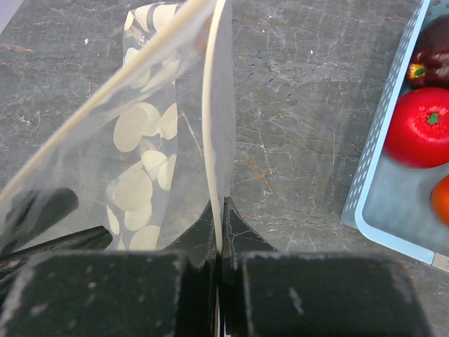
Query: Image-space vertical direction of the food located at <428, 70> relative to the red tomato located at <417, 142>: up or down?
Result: up
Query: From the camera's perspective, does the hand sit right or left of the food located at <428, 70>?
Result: left
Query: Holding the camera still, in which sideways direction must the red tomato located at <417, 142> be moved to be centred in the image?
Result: left
